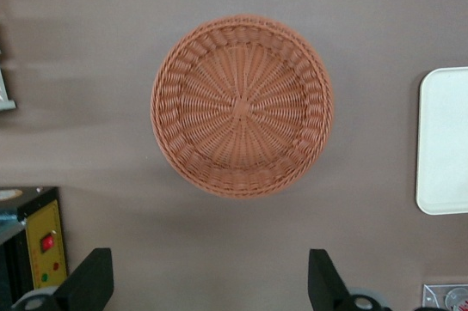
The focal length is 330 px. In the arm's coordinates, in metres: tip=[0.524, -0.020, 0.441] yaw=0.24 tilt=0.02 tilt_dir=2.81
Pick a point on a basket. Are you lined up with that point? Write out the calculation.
Basket: pixel (242, 94)
Where the gripper would land: (233, 138)
Gap right in the picture ≈ 0.017 m
Gap up in the picture ≈ 0.076 m
Picture right, in the arm's axes = (cos(yaw), sin(yaw)) = (cos(0.24), sin(0.24)) = (0.971, 0.238)
Picture up, in the arm's axes = (-sin(yaw), cos(yaw)) = (-0.238, 0.971)
Move = gap right * picture right + gap up * picture up = 0.017 * (0.971, 0.238) + 0.076 * (-0.238, 0.971) = (-0.002, 0.078) m
New position = tip + move = (0.524, -0.020) + (-0.002, 0.078) = (0.522, 0.058) m
Length of the move = sqrt((-0.002)^2 + 0.078^2) = 0.078 m
Lined up (within 0.02 m)? 0.078 >= 0.02, so no
